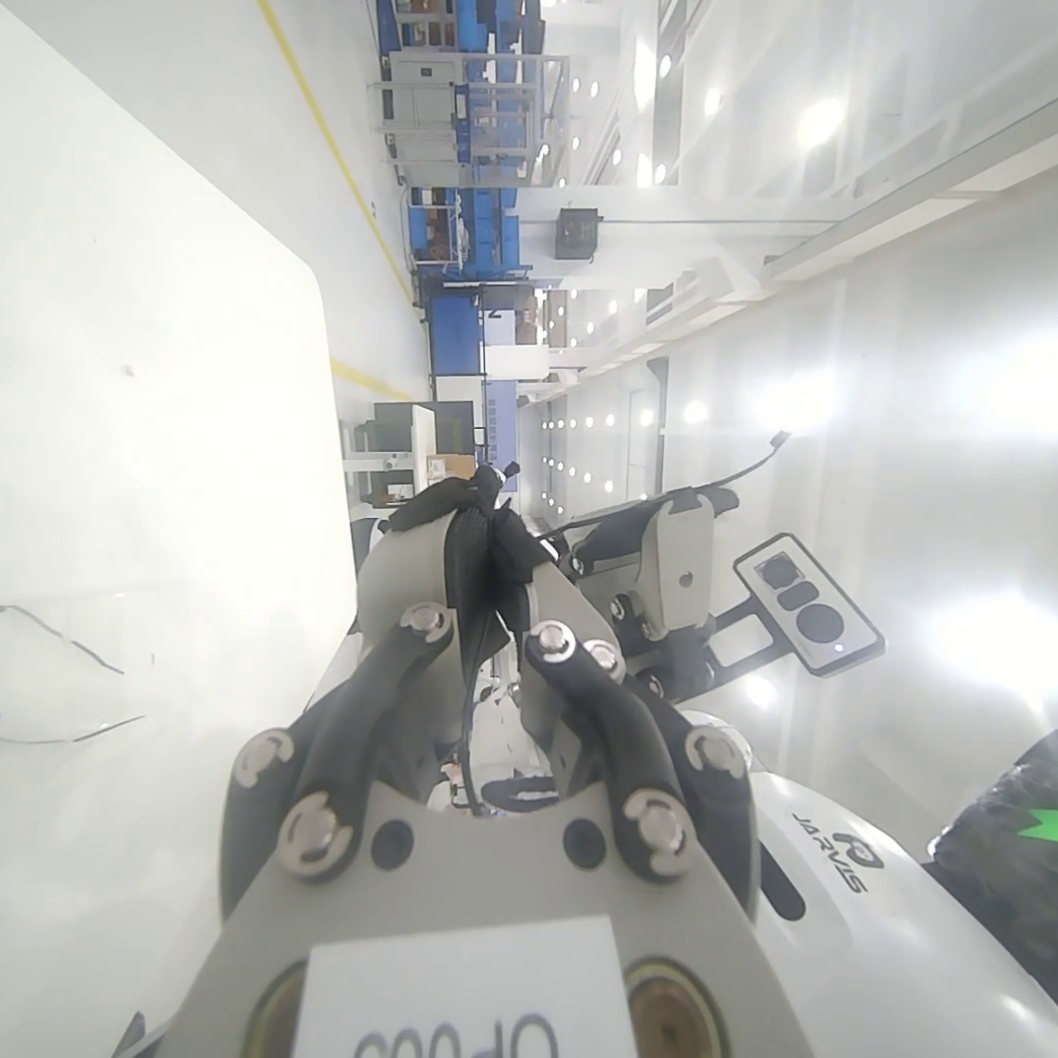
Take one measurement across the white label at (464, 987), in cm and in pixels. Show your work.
Actual size ≈ 3.3 cm
Edges: (306, 987), (623, 987)
Size in the image = 623 - 306 = 317 px
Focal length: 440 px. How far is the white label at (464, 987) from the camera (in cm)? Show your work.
Depth = focal length × actual size / size in the image = 440 × 3.3 / 317 = 4.6 cm
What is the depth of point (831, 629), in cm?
20.6
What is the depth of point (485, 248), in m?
5.442
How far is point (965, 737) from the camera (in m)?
3.365
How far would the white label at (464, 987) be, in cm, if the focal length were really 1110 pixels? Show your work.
Depth = focal length × actual size / size in the image = 1110 × 3.3 / 317 = 11.6 cm
